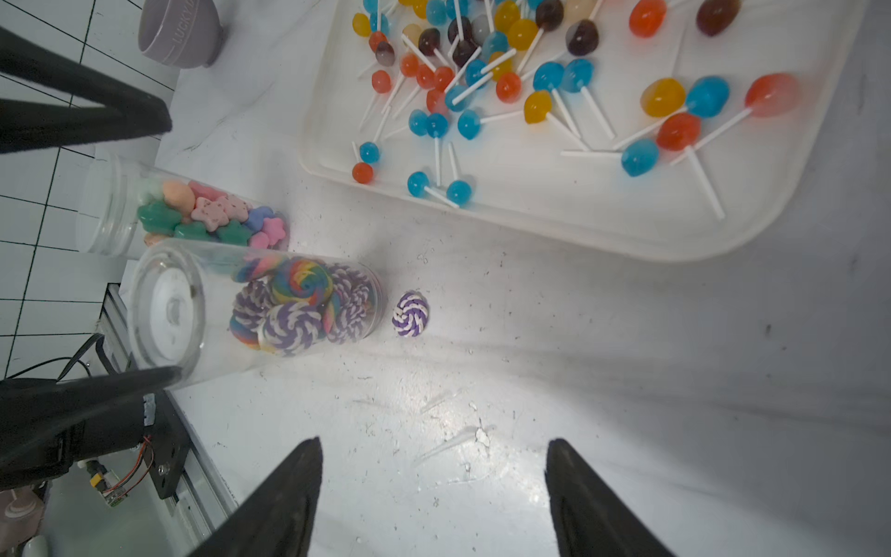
Operator: Which direction, left or right, is a sideways-moving arm going if it passes over the purple-and-white swirl disc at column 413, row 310 before the jar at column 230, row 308?
A) right
B) left
Robot: B)
Operator: Because of the jar, which side of the frame is the risky lane, left or right?
A) left
B) right
Robot: A)
Operator: Someone says the purple-and-white swirl disc is farther from the camera than the jar. Are they right?
A) no
B) yes
Robot: B)
Operator: Which of the jar or the purple-and-white swirl disc would a ball rolled straight from the camera at constant speed take longer to hit, if aimed at each in turn?
A) the jar
B) the purple-and-white swirl disc
Robot: B)
